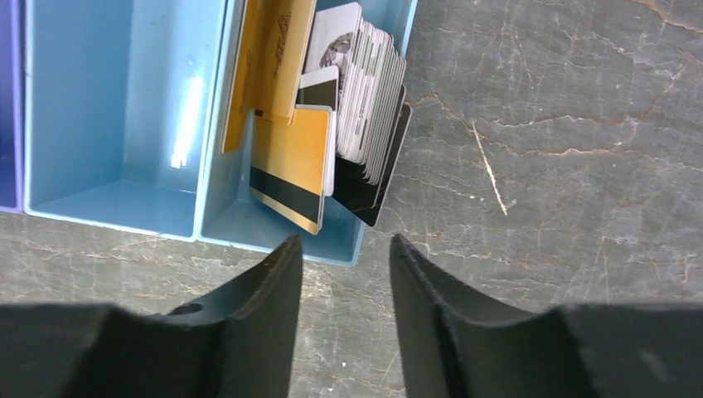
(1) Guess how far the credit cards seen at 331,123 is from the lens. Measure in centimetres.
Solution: Estimated at 14.8 centimeters.
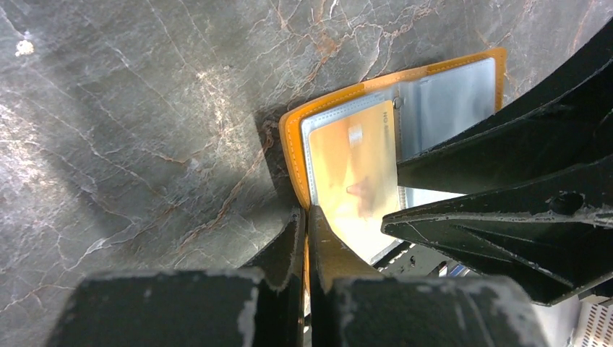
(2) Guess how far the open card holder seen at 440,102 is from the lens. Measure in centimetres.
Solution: Estimated at 18.1 centimeters.
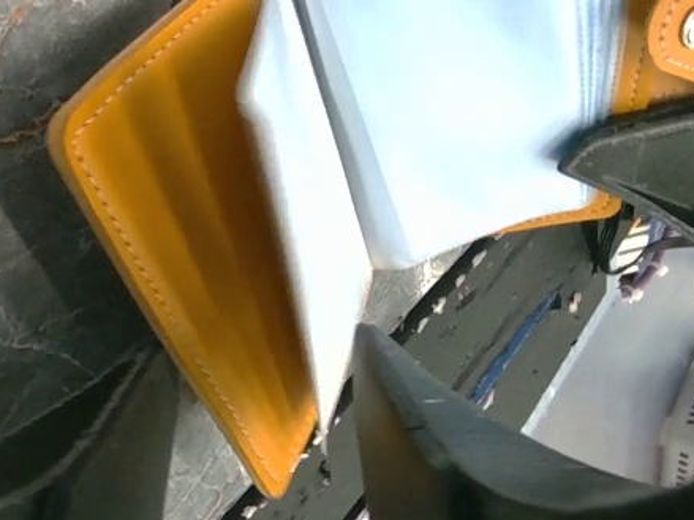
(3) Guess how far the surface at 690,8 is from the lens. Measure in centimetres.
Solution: Estimated at 15.2 centimeters.
